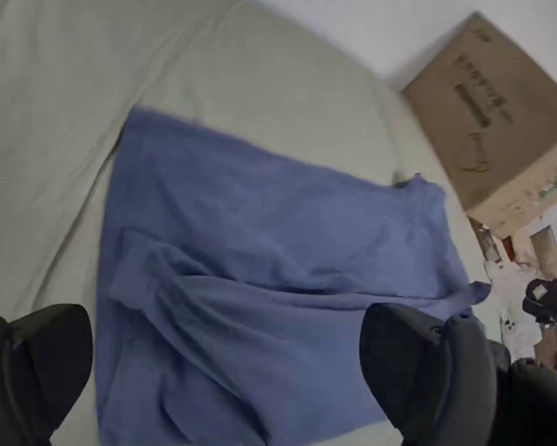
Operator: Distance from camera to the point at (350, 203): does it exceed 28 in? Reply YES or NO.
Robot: NO
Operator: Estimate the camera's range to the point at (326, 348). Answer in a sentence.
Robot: The distance between the camera and the point at (326, 348) comes out to 10.3 in.
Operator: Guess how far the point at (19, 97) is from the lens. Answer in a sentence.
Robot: The point at (19, 97) appears at a camera distance of 7.0 in.
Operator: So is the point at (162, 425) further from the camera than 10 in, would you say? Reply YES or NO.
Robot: NO
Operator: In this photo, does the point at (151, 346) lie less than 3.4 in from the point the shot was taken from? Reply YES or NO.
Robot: NO
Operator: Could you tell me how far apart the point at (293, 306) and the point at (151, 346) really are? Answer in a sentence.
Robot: The Euclidean distance from the point at (293, 306) to the point at (151, 346) measures 5.1 in.
